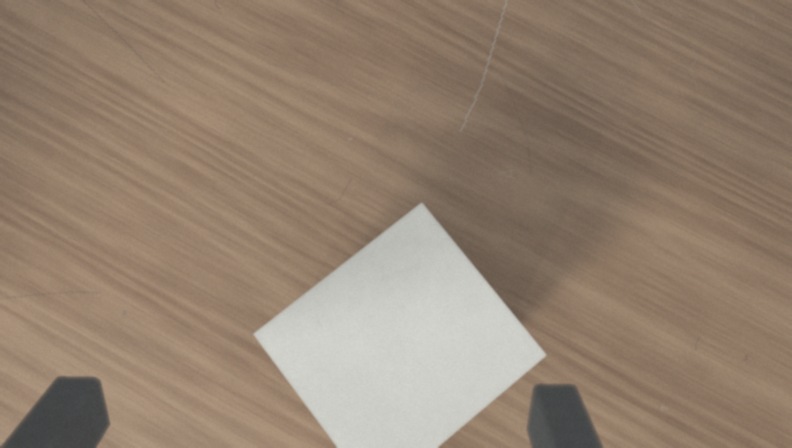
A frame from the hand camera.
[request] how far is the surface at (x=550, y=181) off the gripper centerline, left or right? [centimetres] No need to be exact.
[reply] 6 to the right
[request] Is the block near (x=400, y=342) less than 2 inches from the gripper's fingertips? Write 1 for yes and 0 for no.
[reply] 1
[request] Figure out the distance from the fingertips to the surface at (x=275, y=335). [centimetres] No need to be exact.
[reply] 2
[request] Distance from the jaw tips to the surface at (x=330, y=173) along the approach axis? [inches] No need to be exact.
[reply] 3
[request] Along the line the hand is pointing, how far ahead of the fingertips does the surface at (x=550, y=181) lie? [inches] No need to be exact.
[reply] 3
